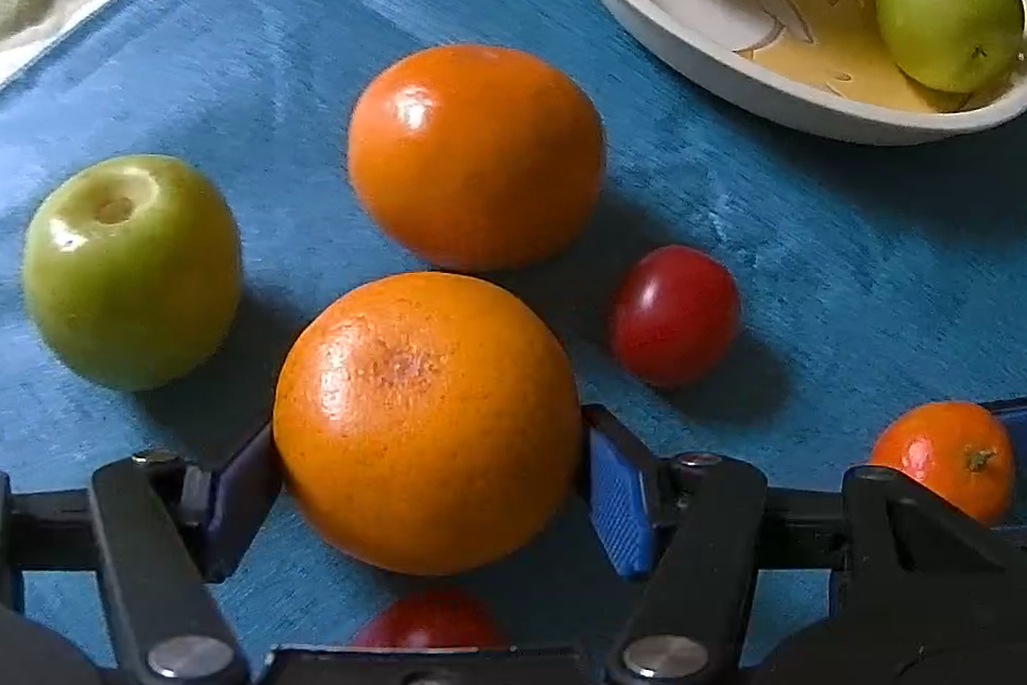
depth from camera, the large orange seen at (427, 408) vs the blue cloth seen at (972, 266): closer
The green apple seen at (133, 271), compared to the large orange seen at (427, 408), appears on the left side in the image.
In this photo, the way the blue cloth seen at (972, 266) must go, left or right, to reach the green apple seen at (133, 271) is left.
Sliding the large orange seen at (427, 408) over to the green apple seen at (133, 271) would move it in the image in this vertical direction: up.
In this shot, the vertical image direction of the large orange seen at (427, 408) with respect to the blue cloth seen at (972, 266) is down.
